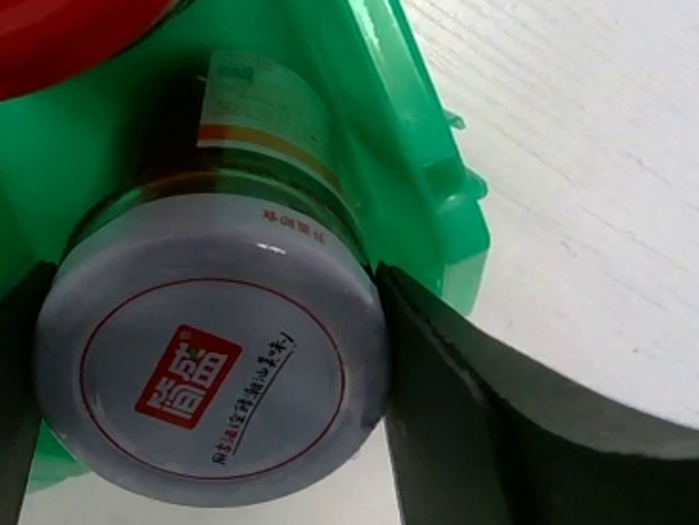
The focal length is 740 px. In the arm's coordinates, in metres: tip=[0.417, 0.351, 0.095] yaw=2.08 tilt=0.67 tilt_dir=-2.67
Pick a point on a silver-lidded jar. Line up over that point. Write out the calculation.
Silver-lidded jar: pixel (211, 349)
Going straight down, the gripper lands at: (217, 281)
Error right in the picture ≈ -0.001 m
Error up in the picture ≈ 0.003 m
Picture right, in the arm's axes = (cos(yaw), sin(yaw)) = (cos(2.08), sin(2.08)) = (-0.487, 0.873)
Picture up, in the arm's axes = (-sin(yaw), cos(yaw)) = (-0.873, -0.487)
Move = error right * picture right + error up * picture up = -0.001 * (-0.487, 0.873) + 0.003 * (-0.873, -0.487) = (-0.002, -0.002) m
Target = tip + move = (0.417, 0.351) + (-0.002, -0.002) = (0.415, 0.349) m
Distance to move = sqrt((-0.002)^2 + (-0.002)^2) = 0.003 m
Lined up to begin with (within 0.02 m)? 0.003 < 0.02, so yes
